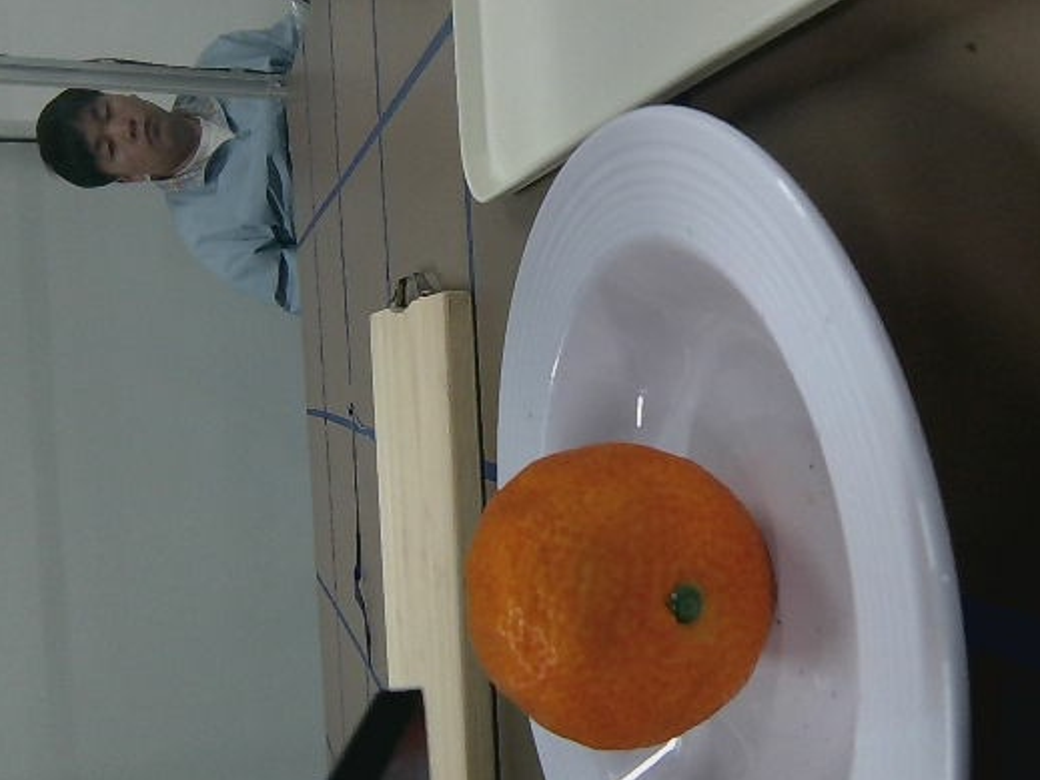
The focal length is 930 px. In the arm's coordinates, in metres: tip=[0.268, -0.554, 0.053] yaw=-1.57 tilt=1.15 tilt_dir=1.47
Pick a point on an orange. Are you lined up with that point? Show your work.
Orange: at (618, 570)
Spot straight below the gripper: (936, 666)
Error right in the image ≈ -0.038 m
Error up in the image ≈ 0.017 m
Image right, in the arm's axes = (cos(yaw), sin(yaw)) = (cos(-1.57), sin(-1.57)) = (0.001, -1.000)
Image up, in the arm's axes = (-sin(yaw), cos(yaw)) = (1.000, 0.001)
Move = error right · image right + error up · image up = -0.038 · (0.001, -1.000) + 0.017 · (1.000, 0.001) = (0.017, 0.038) m
Target = tip + move = (0.268, -0.554) + (0.017, 0.038) = (0.285, -0.516) m
Length of the move = √(0.017² + 0.038²) = 0.042 m
Lined up (within 0.02 m)? 0.042 ≥ 0.02, so no
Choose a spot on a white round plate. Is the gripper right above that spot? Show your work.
White round plate: at (694, 317)
Spot straight below the gripper: (936, 666)
Error right in the image ≈ -0.069 m
Error up in the image ≈ 0.071 m
Image right, in the arm's axes = (cos(yaw), sin(yaw)) = (cos(-1.57), sin(-1.57)) = (0.001, -1.000)
Image up, in the arm's axes = (-sin(yaw), cos(yaw)) = (1.000, 0.001)
Move = error right · image right + error up · image up = -0.069 · (0.001, -1.000) + 0.071 · (1.000, 0.001) = (0.071, 0.069) m
Target = tip + move = (0.268, -0.554) + (0.071, 0.069) = (0.339, -0.485) m
Length of the move = √(0.071² + 0.069²) = 0.099 m
Lined up (within 0.02 m)? 0.099 ≥ 0.02, so no
